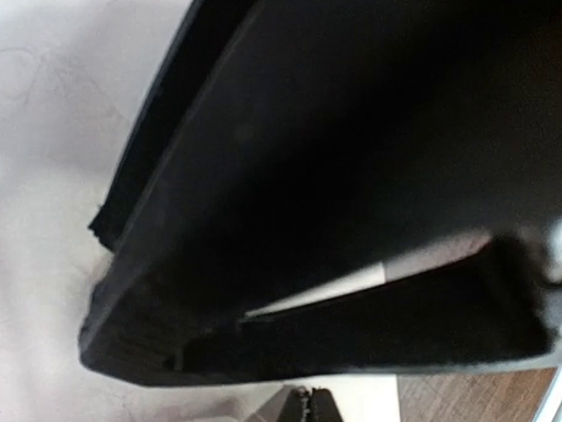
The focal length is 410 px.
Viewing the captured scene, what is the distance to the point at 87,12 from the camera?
9.3 cm

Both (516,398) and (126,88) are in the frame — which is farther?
(516,398)

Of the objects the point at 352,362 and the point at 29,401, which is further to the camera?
the point at 29,401

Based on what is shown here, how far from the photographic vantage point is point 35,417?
0.257 ft

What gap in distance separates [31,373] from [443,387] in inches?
4.52

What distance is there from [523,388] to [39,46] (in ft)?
0.622

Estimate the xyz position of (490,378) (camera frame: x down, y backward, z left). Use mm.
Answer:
(58, -119, -70)

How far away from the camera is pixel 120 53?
0.310 ft

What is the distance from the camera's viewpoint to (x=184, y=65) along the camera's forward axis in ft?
0.178

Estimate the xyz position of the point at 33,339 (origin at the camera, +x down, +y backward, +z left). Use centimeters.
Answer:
(3.0, -8.1, 5.8)

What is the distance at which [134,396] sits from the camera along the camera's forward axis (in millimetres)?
86

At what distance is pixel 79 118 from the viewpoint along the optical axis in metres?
0.090

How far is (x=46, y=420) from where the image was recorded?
0.079 metres

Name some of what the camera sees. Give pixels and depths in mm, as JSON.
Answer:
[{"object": "envelope", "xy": [29, 132], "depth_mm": 86}]

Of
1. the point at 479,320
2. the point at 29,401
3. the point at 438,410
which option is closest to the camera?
the point at 479,320

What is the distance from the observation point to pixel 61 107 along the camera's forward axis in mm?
89

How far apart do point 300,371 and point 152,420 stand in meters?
0.054
